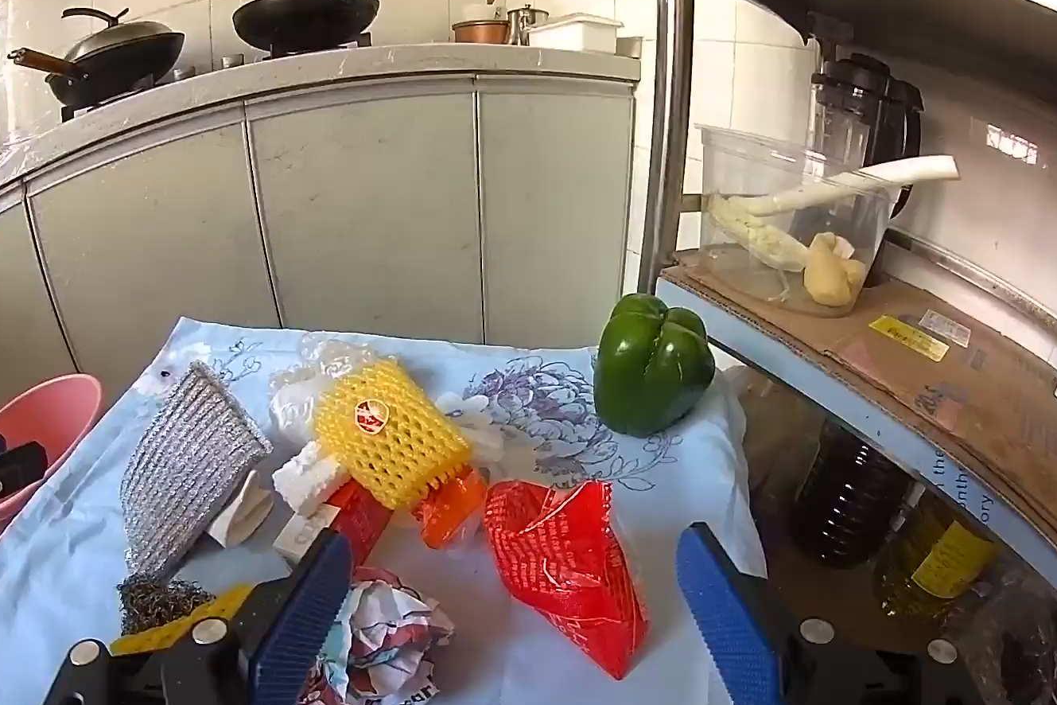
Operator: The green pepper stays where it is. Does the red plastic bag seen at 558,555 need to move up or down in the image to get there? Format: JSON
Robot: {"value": "up"}
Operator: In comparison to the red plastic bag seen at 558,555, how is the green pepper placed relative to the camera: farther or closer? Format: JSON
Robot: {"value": "farther"}
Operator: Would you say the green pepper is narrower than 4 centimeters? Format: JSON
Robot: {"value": false}
